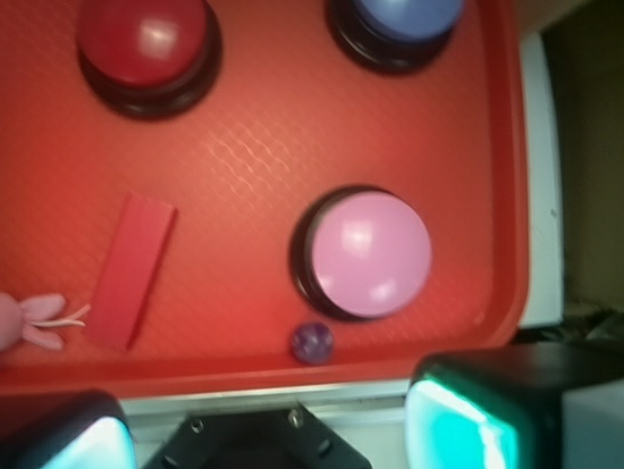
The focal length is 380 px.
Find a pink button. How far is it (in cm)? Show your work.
Pixel: (367, 253)
Edge pixels: (342, 198), (398, 310)
Apparent size = sqrt((398 - 342)^2 + (310 - 198)^2) = 125 px
True size ≈ 7.2 cm
Distance from the camera = focal length * true size / apparent size = 380 * 7.2 / 125 = 21.9 cm
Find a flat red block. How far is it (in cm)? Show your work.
Pixel: (132, 269)
Edge pixels: (103, 346), (153, 200)
Apparent size = sqrt((153 - 103)^2 + (346 - 200)^2) = 154 px
True size ≈ 9.1 cm
Distance from the camera = focal length * true size / apparent size = 380 * 9.1 / 154 = 22.5 cm
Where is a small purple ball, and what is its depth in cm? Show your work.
Pixel: (311, 342)
Edge pixels: (312, 323), (312, 365)
Apparent size = 365 - 323 = 42 px
True size ≈ 2.5 cm
Distance from the camera = focal length * true size / apparent size = 380 * 2.5 / 42 = 22.6 cm
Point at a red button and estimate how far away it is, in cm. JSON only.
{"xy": [146, 39], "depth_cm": 18.9}
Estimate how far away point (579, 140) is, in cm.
24.9
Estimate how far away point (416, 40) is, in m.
0.207
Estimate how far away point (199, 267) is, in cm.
23.2
